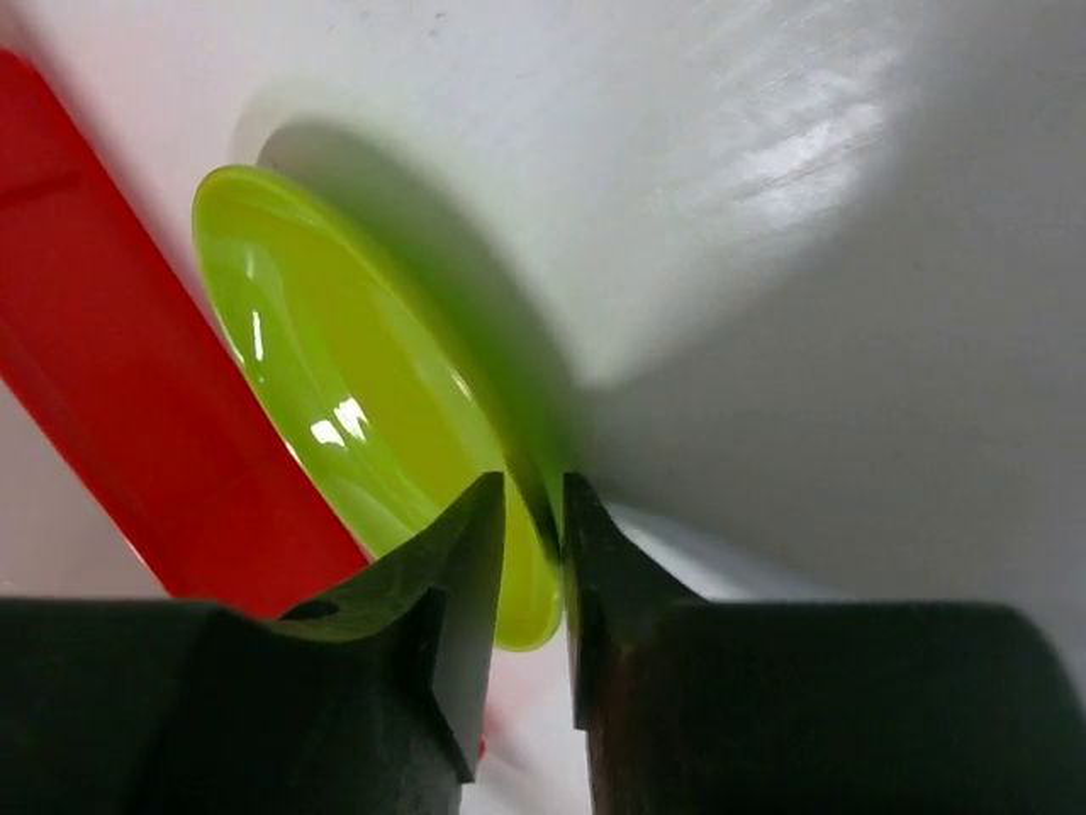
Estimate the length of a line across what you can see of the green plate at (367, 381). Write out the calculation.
Actual size: about 13.8 cm
Edge pixels: (227, 167), (539, 644)
Size in the image = sqrt((539 - 227)^2 + (644 - 167)^2) = 570 px
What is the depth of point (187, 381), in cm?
29.0
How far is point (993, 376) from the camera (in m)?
0.073
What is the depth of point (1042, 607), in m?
0.084
